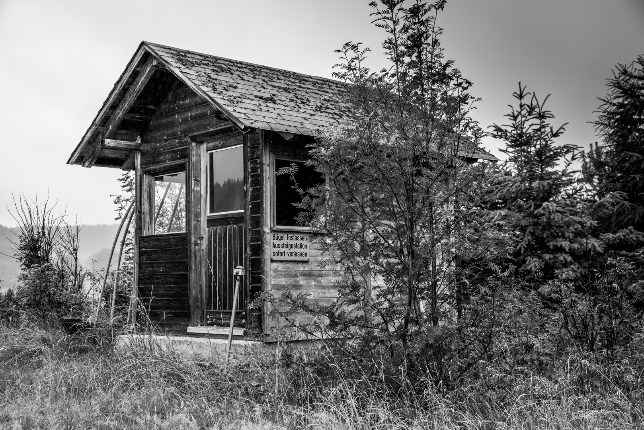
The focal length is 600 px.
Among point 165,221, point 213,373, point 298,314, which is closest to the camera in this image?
point 213,373

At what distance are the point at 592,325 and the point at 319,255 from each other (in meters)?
4.01

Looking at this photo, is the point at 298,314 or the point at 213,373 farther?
the point at 298,314

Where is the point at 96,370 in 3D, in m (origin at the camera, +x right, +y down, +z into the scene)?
(-2.87, 1.97, 7.66)

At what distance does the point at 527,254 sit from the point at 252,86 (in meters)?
5.76

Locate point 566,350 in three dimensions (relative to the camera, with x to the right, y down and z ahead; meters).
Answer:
(2.88, 1.60, 7.12)

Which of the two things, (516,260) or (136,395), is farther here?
(516,260)

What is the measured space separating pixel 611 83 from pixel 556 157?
2222 millimetres

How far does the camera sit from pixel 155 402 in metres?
6.52

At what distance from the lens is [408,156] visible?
5.96 metres

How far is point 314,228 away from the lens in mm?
6199

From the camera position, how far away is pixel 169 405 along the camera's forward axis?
653 centimetres

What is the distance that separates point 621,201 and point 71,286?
11496 millimetres

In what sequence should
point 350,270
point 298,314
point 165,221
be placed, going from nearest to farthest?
point 350,270 < point 298,314 < point 165,221

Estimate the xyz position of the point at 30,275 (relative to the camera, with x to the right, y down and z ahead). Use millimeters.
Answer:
(-6175, 1279, 12805)

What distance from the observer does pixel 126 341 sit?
1055 centimetres

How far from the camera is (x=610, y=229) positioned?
11.9 m

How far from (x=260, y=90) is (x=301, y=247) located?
2.72 m

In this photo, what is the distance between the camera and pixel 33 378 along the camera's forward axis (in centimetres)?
797

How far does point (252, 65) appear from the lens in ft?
37.5

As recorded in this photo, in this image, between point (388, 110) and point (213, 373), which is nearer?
point (388, 110)

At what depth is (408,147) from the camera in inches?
235

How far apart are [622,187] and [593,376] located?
6412mm
